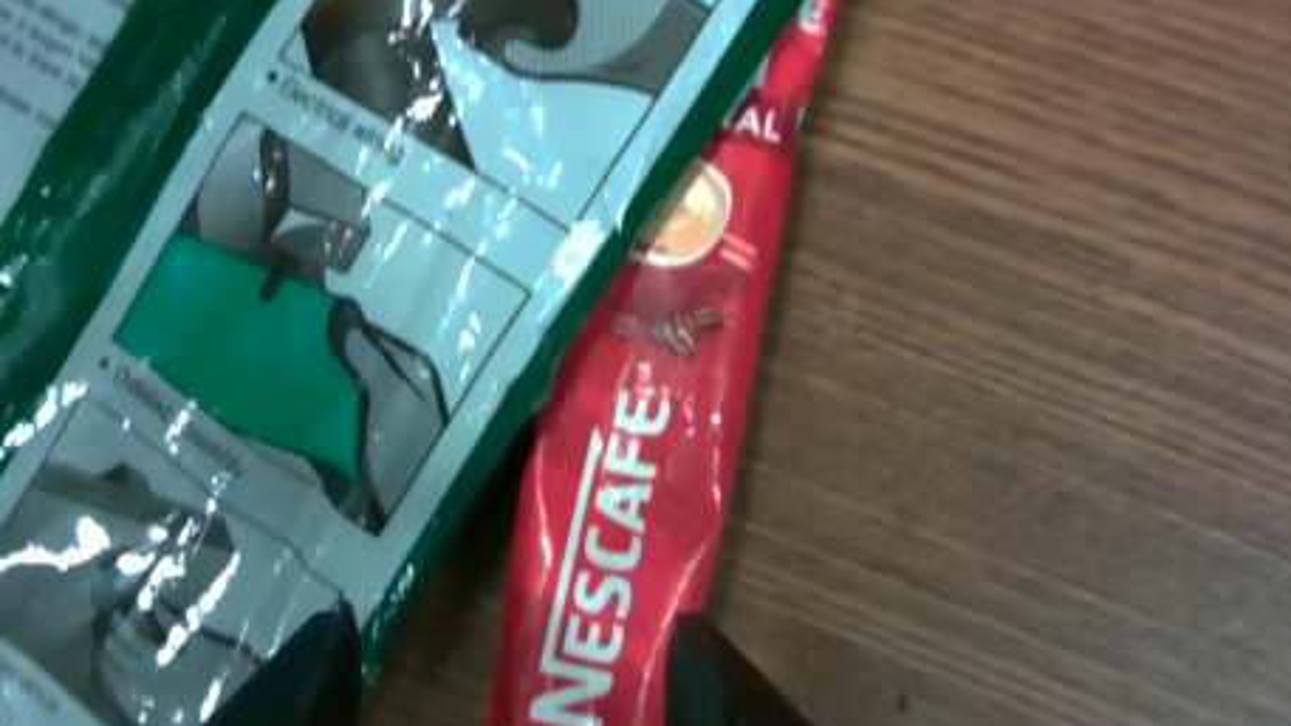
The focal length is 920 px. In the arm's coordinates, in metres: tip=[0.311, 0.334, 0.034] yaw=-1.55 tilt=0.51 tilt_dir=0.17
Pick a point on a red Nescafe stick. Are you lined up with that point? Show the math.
Red Nescafe stick: pixel (591, 577)
Going straight down, the gripper lands at: (529, 592)
Offset right in the picture ≈ 0.008 m
Offset up in the picture ≈ 0.002 m
Picture right, in the arm's axes = (cos(yaw), sin(yaw)) = (cos(-1.55), sin(-1.55)) = (0.021, -1.000)
Picture up, in the arm's axes = (-sin(yaw), cos(yaw)) = (1.000, 0.021)
Move = offset right * picture right + offset up * picture up = 0.008 * (0.021, -1.000) + 0.002 * (1.000, 0.021) = (0.002, -0.008) m
Target = tip + move = (0.311, 0.334) + (0.002, -0.008) = (0.313, 0.326) m
Distance to move = sqrt(0.002^2 + (-0.008)^2) = 0.008 m
Lined up (within 0.02 m)? 0.008 < 0.02, so yes
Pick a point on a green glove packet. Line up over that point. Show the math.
Green glove packet: pixel (182, 238)
Going straight down, the gripper lands at: (529, 592)
Offset right in the picture ≈ -0.050 m
Offset up in the picture ≈ 0.049 m
Picture right, in the arm's axes = (cos(yaw), sin(yaw)) = (cos(-1.55), sin(-1.55)) = (0.021, -1.000)
Picture up, in the arm's axes = (-sin(yaw), cos(yaw)) = (1.000, 0.021)
Move = offset right * picture right + offset up * picture up = -0.050 * (0.021, -1.000) + 0.049 * (1.000, 0.021) = (0.048, 0.051) m
Target = tip + move = (0.311, 0.334) + (0.048, 0.051) = (0.359, 0.385) m
Distance to move = sqrt(0.048^2 + 0.051^2) = 0.070 m
Lined up to begin with (within 0.02 m)? 0.070 >= 0.02, so no
